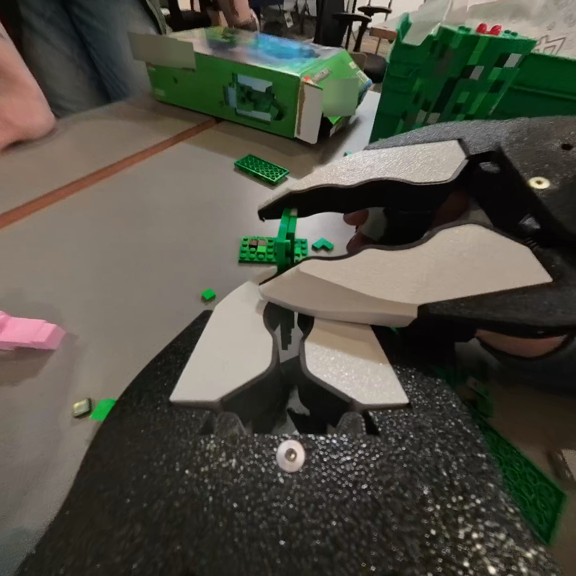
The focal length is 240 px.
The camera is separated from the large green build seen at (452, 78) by 0.19 meters.
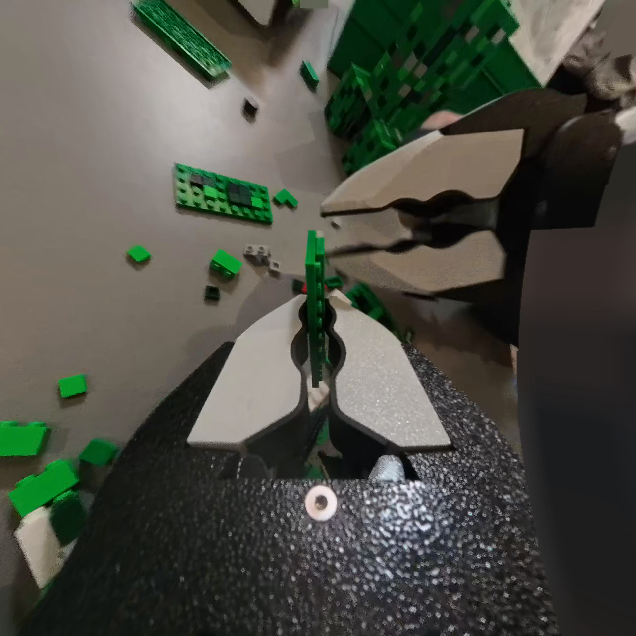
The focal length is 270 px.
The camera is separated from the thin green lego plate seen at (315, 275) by 0.09 meters.
